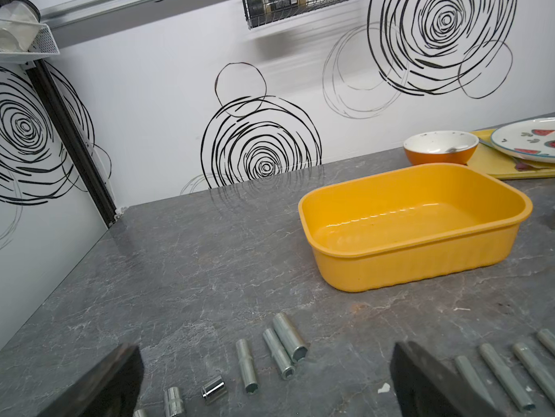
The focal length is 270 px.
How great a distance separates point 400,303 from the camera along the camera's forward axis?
30.4 cm

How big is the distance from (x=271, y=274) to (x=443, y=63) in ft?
2.055

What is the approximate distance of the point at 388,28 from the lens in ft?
2.001

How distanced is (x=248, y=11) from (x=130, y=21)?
28.7 centimetres

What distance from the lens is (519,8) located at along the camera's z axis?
0.606m

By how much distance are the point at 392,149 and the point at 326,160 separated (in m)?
0.161

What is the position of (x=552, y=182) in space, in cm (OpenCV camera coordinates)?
(41.9, -3.8, 43.2)

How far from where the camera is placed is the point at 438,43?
0.627 meters

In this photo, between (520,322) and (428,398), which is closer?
(428,398)

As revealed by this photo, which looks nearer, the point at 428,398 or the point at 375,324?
the point at 428,398

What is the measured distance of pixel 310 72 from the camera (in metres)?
0.635

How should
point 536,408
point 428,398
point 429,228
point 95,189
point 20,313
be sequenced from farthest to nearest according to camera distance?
point 95,189
point 20,313
point 429,228
point 536,408
point 428,398

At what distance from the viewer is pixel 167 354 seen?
303mm

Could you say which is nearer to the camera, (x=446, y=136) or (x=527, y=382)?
(x=527, y=382)

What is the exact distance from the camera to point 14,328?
0.441 metres

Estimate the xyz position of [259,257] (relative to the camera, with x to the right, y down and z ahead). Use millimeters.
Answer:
(-30, 71, 418)

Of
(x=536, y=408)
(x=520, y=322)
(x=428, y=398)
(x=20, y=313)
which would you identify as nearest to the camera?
(x=428, y=398)

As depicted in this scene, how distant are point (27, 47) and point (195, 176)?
1.288ft

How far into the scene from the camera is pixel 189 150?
2.260ft

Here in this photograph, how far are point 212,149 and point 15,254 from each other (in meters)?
0.437

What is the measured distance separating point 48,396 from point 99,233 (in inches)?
18.44

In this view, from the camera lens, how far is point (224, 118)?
26.18 inches

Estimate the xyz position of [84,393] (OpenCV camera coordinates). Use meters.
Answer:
(-0.050, 0.044, 0.068)
